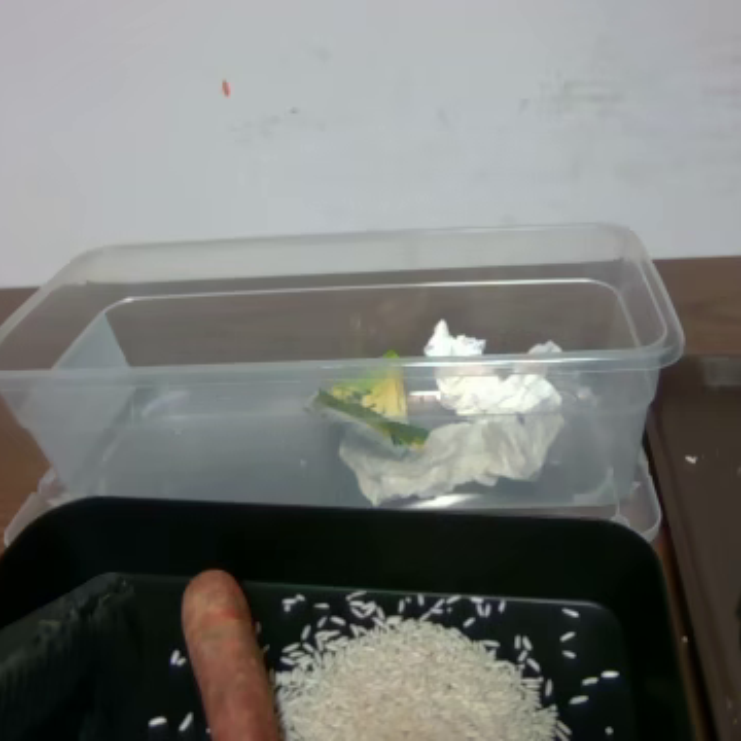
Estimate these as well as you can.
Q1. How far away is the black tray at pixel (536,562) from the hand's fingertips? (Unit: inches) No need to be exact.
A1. 8 inches

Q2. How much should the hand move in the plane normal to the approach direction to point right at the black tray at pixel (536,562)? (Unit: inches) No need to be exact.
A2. right by 2 inches and down by 5 inches

